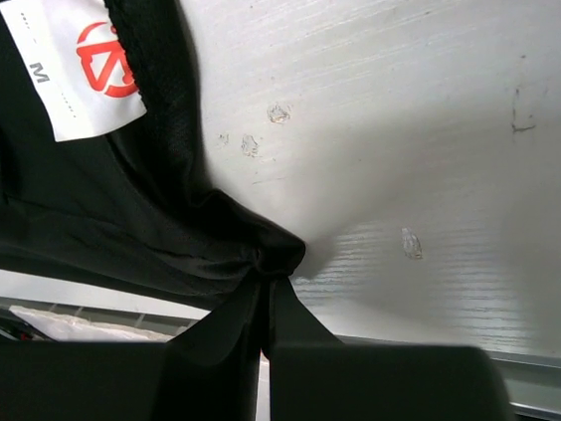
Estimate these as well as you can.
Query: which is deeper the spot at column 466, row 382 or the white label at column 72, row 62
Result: the white label at column 72, row 62
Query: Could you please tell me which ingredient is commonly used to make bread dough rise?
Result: Yeast
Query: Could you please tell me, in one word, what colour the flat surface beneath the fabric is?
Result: White
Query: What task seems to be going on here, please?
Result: Gripping or handling black fabric
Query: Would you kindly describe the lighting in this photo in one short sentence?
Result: The light is uneven, with a soft shadow falling across the surface.
